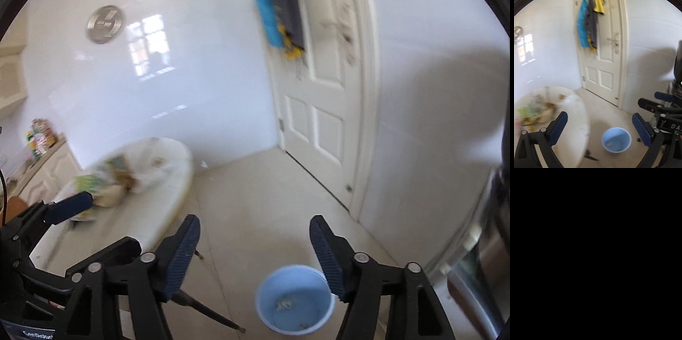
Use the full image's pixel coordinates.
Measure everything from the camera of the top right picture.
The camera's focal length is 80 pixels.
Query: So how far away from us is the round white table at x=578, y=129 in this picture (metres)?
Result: 0.219 metres
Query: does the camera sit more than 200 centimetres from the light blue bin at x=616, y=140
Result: no
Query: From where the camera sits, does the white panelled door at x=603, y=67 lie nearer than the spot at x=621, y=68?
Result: no
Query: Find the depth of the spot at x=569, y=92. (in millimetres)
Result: 399 millimetres
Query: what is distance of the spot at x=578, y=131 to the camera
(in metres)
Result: 0.211 metres
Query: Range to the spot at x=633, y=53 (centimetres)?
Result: 71.2 centimetres
